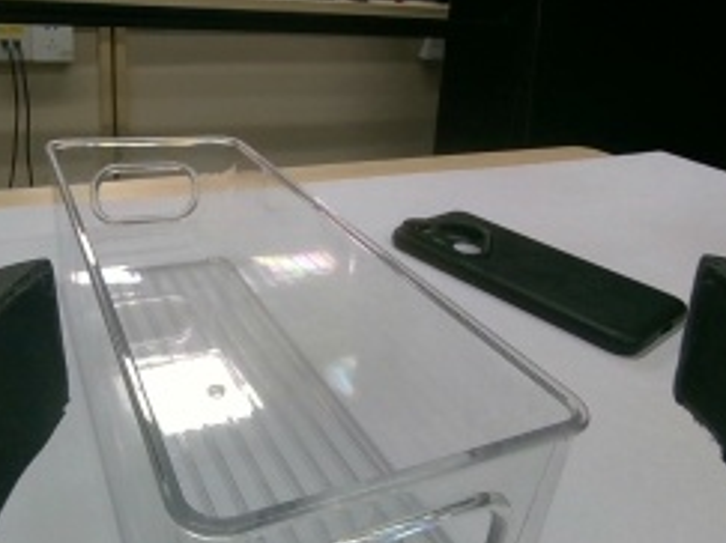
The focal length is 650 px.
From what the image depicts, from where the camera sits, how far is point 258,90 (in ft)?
5.603

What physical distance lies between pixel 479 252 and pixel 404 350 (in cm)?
20.3

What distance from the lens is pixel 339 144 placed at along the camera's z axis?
1.946 metres

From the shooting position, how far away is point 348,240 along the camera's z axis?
0.810ft

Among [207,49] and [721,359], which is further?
[207,49]

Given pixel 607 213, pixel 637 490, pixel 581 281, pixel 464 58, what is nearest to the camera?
pixel 637 490

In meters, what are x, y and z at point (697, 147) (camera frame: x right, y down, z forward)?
(0.730, -0.275, 1.476)

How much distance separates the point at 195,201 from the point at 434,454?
0.201 meters

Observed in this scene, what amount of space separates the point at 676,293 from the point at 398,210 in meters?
0.190

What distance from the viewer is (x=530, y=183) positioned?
1.942ft

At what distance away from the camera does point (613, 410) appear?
29.3 cm

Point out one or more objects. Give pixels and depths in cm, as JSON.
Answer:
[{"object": "phone", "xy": [539, 278], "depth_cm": 38.3}]

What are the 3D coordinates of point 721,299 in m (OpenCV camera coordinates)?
(0.045, 0.003, 0.086)

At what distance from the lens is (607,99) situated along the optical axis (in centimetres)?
166.1

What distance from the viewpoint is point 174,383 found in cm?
26.9

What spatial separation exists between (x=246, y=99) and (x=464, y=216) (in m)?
1.360

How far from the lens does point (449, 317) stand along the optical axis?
199 mm

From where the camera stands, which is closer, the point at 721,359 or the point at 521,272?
the point at 721,359
